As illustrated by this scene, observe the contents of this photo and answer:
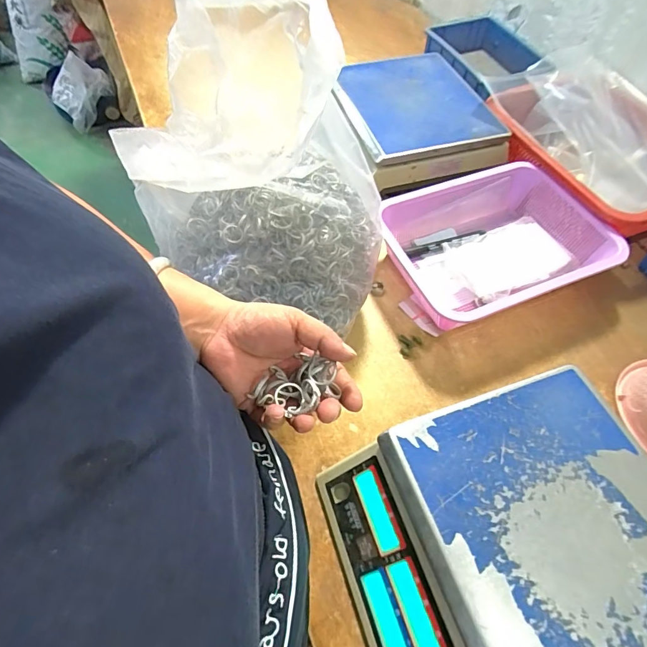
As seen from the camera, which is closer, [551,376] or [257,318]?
[257,318]

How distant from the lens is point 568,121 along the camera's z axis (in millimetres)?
681

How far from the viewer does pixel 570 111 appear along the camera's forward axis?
0.668 m

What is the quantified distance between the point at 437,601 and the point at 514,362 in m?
0.313

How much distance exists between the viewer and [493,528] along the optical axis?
1.181 feet

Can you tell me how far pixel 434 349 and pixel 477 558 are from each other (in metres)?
0.266

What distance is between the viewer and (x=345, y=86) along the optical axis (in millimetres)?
724

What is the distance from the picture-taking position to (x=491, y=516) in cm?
36.6

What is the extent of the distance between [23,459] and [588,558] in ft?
1.350

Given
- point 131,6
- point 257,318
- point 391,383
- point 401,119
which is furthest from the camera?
point 131,6

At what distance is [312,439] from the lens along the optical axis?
49.7 centimetres

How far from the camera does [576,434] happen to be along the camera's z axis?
15.89 inches

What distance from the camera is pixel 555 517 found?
14.38 inches

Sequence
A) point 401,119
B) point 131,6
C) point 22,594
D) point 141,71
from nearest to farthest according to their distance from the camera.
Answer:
point 22,594 < point 401,119 < point 141,71 < point 131,6

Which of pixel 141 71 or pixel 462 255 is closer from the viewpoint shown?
pixel 462 255

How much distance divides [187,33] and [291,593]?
504 mm

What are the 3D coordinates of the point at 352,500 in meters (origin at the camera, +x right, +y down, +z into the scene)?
(0.029, 0.179, 0.429)

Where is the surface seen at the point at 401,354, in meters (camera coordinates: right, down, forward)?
(0.104, 0.041, 0.559)

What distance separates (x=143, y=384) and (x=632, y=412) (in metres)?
0.569

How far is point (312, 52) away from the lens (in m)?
0.312

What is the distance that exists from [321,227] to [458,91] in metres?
0.461

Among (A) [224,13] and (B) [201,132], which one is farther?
(A) [224,13]

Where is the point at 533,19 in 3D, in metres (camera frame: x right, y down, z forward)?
(0.452, -0.654, 0.876)
